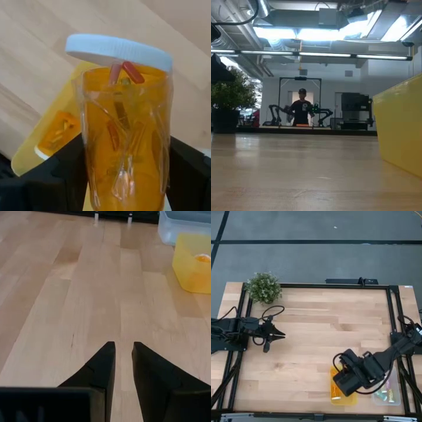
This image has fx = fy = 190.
### what's the real distance the translucent orange medicine bottle near (123, 134) to the white cap near (119, 52)
(Unit: meters) Number only.
0.034

### Report the depth value at the white cap near (119, 52). (Unit: meters) Number only.
0.078

### How far does the yellow bin near (47, 125) lie from the point of view of this shot? (Unit: meters) Number only.
0.253

### Compare the depth of the point at (112, 48) and the point at (210, 60). Which is farther?
point at (210, 60)

### How far is the translucent orange medicine bottle near (123, 134) from where the picture was taken? (Unit: meters) Number only.
0.076

### How far is it from the point at (72, 149) over to the point at (195, 145)? (Unit: meters) Number only.
0.281

